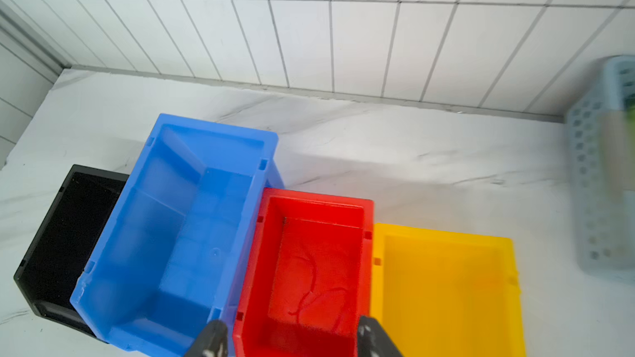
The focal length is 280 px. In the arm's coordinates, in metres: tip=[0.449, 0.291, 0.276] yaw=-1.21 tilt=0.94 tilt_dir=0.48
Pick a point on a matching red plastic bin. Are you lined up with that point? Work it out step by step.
Matching red plastic bin: at (304, 301)
Where the gripper would land if it went straight down: (327, 327)
Error right in the picture ≈ -0.027 m
Error up in the picture ≈ 0.026 m
Picture right, in the arm's axes = (cos(yaw), sin(yaw)) = (cos(-1.21), sin(-1.21)) = (0.353, -0.936)
Picture up, in the arm's axes = (-sin(yaw), cos(yaw)) = (0.936, 0.353)
Move = error right × picture right + error up × picture up = -0.027 × (0.353, -0.936) + 0.026 × (0.936, 0.353) = (0.015, 0.034) m
Goal = tip + move = (0.449, 0.291) + (0.015, 0.034) = (0.464, 0.325) m
Distance to move = √(0.015² + 0.034²) = 0.037 m
Lined up (within 0.02 m)? 0.037 ≥ 0.02, so no
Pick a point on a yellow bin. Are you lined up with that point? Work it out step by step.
Yellow bin: at (446, 289)
Where the gripper would land if it went straight down: (327, 327)
Error right in the picture ≈ 0.132 m
Error up in the picture ≈ 0.037 m
Picture right, in the arm's axes = (cos(yaw), sin(yaw)) = (cos(-1.21), sin(-1.21)) = (0.353, -0.936)
Picture up, in the arm's axes = (-sin(yaw), cos(yaw)) = (0.936, 0.353)
Move = error right × picture right + error up × picture up = 0.132 × (0.353, -0.936) + 0.037 × (0.936, 0.353) = (0.081, -0.110) m
Goal = tip + move = (0.449, 0.291) + (0.081, -0.110) = (0.530, 0.181) m
Distance to move = √(0.081² + (-0.110)²) = 0.137 m
Lined up (within 0.02 m)? 0.137 ≥ 0.02, so no
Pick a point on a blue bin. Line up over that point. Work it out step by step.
Blue bin: at (159, 282)
Where the gripper would land if it went straight down: (327, 327)
Error right in the picture ≈ -0.218 m
Error up in the picture ≈ 0.048 m
Picture right, in the arm's axes = (cos(yaw), sin(yaw)) = (cos(-1.21), sin(-1.21)) = (0.353, -0.936)
Picture up, in the arm's axes = (-sin(yaw), cos(yaw)) = (0.936, 0.353)
Move = error right × picture right + error up × picture up = -0.218 × (0.353, -0.936) + 0.048 × (0.936, 0.353) = (-0.032, 0.221) m
Goal = tip + move = (0.449, 0.291) + (-0.032, 0.221) = (0.417, 0.512) m
Distance to move = √((-0.032)² + 0.221²) = 0.223 m
Lined up before moving (within 0.02 m)? 0.223 ≥ 0.02, so no
